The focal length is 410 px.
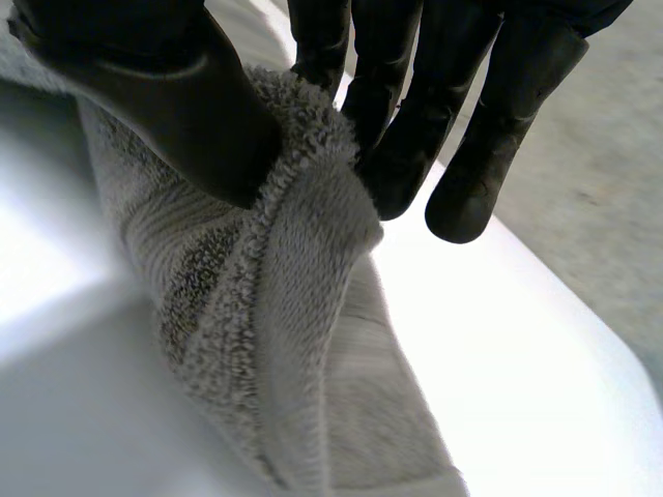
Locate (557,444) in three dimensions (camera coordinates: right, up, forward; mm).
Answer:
(165, -144, 291)

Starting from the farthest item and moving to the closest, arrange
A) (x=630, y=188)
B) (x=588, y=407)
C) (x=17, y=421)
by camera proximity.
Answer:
(x=630, y=188)
(x=588, y=407)
(x=17, y=421)

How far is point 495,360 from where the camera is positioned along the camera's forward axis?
31.3cm

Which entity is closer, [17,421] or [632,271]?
[17,421]

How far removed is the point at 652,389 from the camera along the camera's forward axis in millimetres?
537

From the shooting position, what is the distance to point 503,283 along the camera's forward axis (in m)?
0.44

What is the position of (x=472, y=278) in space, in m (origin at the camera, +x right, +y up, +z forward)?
(0.140, -0.032, 0.394)

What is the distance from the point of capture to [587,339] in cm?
50.1

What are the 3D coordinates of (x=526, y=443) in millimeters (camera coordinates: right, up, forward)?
(132, -131, 267)

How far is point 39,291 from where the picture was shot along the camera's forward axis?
0.460 ft

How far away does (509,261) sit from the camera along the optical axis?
511 mm

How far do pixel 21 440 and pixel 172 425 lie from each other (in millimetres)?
43

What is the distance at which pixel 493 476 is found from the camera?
227mm

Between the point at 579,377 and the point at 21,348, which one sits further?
the point at 579,377

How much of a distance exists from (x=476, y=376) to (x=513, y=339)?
97 mm

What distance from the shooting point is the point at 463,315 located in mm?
329

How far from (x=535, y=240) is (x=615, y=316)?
0.16 meters

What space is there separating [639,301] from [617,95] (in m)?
0.29

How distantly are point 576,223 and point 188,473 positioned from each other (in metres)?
0.63

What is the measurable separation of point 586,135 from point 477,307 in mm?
371

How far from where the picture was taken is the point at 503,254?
52.1cm

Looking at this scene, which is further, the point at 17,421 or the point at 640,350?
the point at 640,350

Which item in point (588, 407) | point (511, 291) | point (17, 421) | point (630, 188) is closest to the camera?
point (17, 421)
